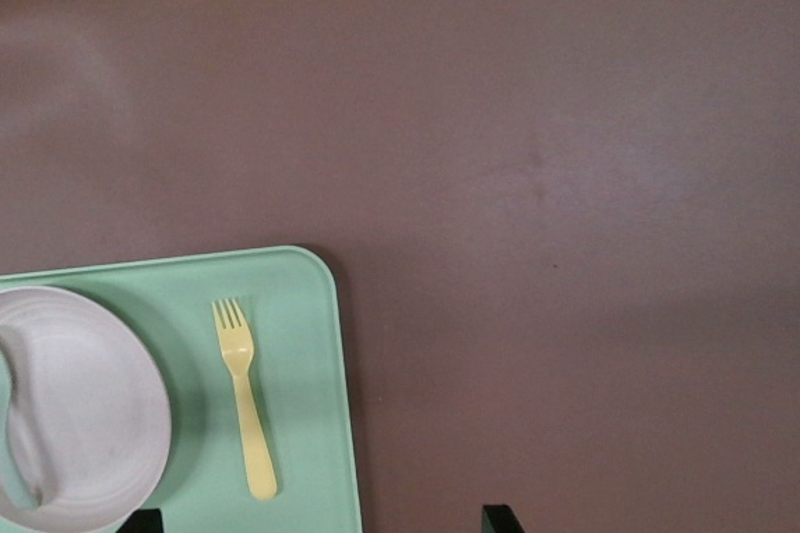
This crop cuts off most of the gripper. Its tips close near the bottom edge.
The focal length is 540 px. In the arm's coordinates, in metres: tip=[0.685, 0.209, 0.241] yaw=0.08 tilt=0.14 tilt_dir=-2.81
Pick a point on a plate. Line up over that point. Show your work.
Plate: at (91, 398)
Where the gripper would land: (383, 350)
Offset right in the picture ≈ -0.231 m
Offset up in the picture ≈ -0.040 m
Picture right, in the arm's axes = (cos(yaw), sin(yaw)) = (cos(0.08), sin(0.08)) = (0.997, 0.080)
Picture up, in the arm's axes = (-sin(yaw), cos(yaw)) = (-0.080, 0.997)
Move = offset right · picture right + offset up · picture up = -0.231 · (0.997, 0.080) + (-0.040) · (-0.080, 0.997) = (-0.227, -0.058) m
Target = tip + move = (0.685, 0.209) + (-0.227, -0.058) = (0.458, 0.151) m
Length of the move = √((-0.227)² + (-0.058)²) = 0.234 m
Lined up to begin with (within 0.02 m)? 0.234 ≥ 0.02, so no
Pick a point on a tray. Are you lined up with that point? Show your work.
Tray: at (314, 398)
Where the gripper would land: (383, 350)
Offset right in the picture ≈ -0.052 m
Offset up in the picture ≈ -0.036 m
Picture right, in the arm's axes = (cos(yaw), sin(yaw)) = (cos(0.08), sin(0.08)) = (0.997, 0.080)
Picture up, in the arm's axes = (-sin(yaw), cos(yaw)) = (-0.080, 0.997)
Move = offset right · picture right + offset up · picture up = -0.052 · (0.997, 0.080) + (-0.036) · (-0.080, 0.997) = (-0.049, -0.040) m
Target = tip + move = (0.685, 0.209) + (-0.049, -0.040) = (0.636, 0.169) m
Length of the move = √((-0.049)² + (-0.040)²) = 0.063 m
Lined up (within 0.02 m)? 0.063 ≥ 0.02, so no
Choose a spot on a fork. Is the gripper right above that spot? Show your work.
Fork: at (246, 398)
Where the gripper would land: (383, 350)
Offset right in the picture ≈ -0.103 m
Offset up in the picture ≈ -0.036 m
Picture right, in the arm's axes = (cos(yaw), sin(yaw)) = (cos(0.08), sin(0.08)) = (0.997, 0.080)
Picture up, in the arm's axes = (-sin(yaw), cos(yaw)) = (-0.080, 0.997)
Move = offset right · picture right + offset up · picture up = -0.103 · (0.997, 0.080) + (-0.036) · (-0.080, 0.997) = (-0.100, -0.044) m
Target = tip + move = (0.685, 0.209) + (-0.100, -0.044) = (0.585, 0.165) m
Length of the move = √((-0.100)² + (-0.044)²) = 0.109 m
Lined up (within 0.02 m)? 0.109 ≥ 0.02, so no
